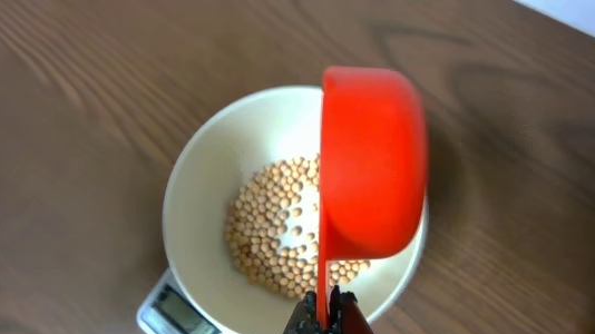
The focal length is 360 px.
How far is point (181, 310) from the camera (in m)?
0.308
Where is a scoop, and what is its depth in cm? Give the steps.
Pixel: (374, 143)
Edge pixels: (320, 197), (422, 199)
Size in the image = sqrt((422 - 320)^2 + (199 - 197)^2) = 102 px
True size: about 2.7 cm
Depth = focal length * true size / size in the image = 360 * 2.7 / 102 = 9.5 cm
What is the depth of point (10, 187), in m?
0.377
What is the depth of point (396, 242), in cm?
9.5
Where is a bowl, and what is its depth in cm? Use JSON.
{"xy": [260, 133], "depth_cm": 27.8}
